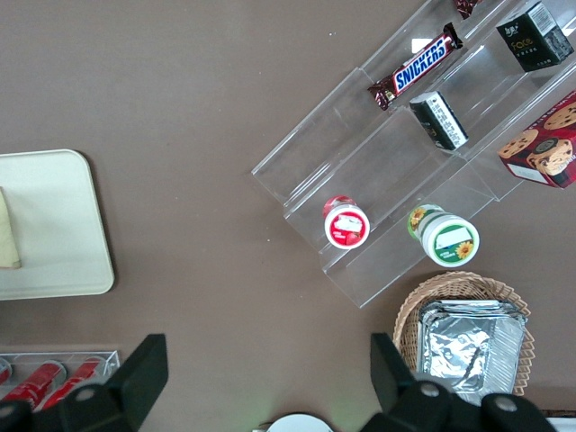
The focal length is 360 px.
What's the distance to the point at (222, 251) from the camera position (mm)? Roughly is fine. Use a full sentence.

The image puts the point at (222, 251) at a depth of 628 mm.

Where along the depth axis is the point at (467, 212), counting from the camera (mm)? Roughly is fine. Use a full sentence.

Looking through the camera, the point at (467, 212) is about 499 mm away.

Depth ordering question: the point at (397, 40) in front of the point at (148, 275) relative to the camera? (Y/N)

Y.

dist the point at (526, 211) to the point at (423, 268) (mm)? Roughly is fine. Use a full sentence.

A straight line from the point at (526, 211) to the point at (423, 268) would be 188 mm long.

Is the point at (331, 353) less than 890 mm out from the lens? (Y/N)

Y.

